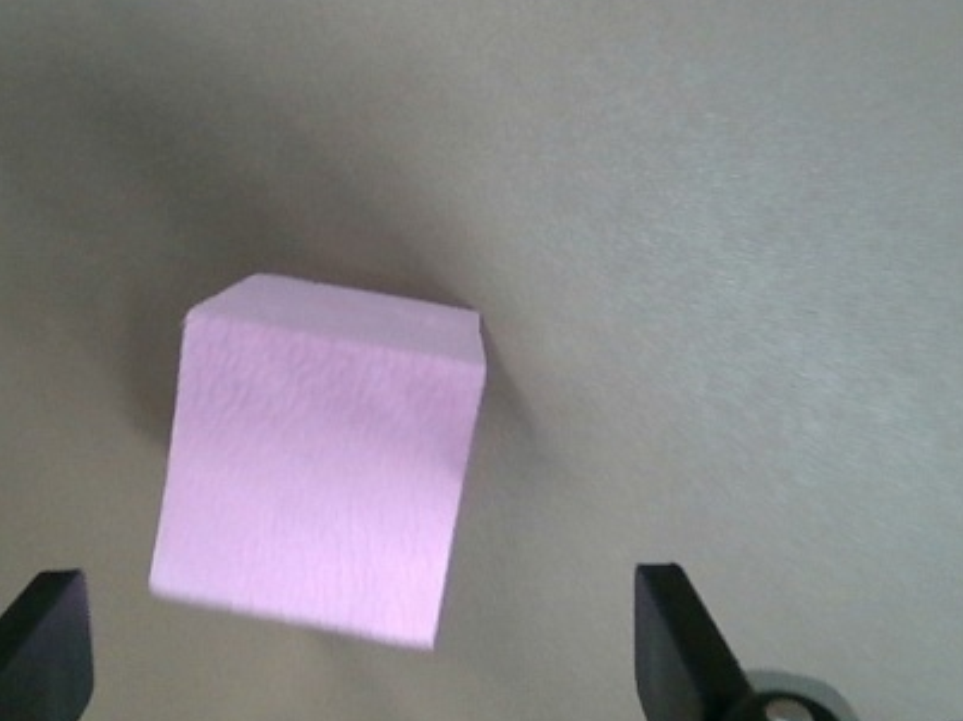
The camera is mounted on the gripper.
In the tool frame, the up-or-down offset from the tool line to the pale pink block at pixel (326,406) is 0.025 m up.
The fingertips would come level with the pale pink block at pixel (326,406) after a forward move of 0.020 m.
